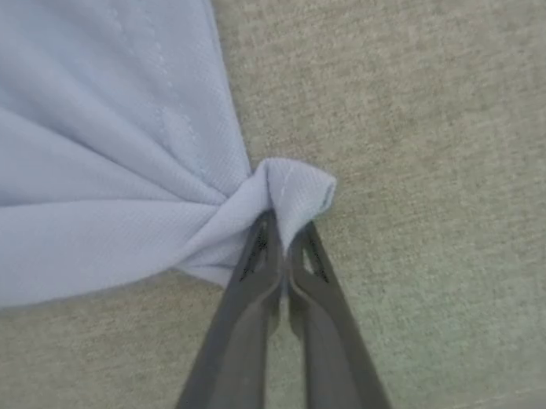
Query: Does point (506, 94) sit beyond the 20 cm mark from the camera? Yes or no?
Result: No
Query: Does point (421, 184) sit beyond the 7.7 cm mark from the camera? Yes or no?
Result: Yes
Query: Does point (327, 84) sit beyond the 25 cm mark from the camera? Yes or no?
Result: No
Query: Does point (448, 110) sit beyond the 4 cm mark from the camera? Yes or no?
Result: Yes
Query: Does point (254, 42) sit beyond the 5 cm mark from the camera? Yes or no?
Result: Yes
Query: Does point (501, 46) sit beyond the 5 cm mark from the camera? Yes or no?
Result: Yes
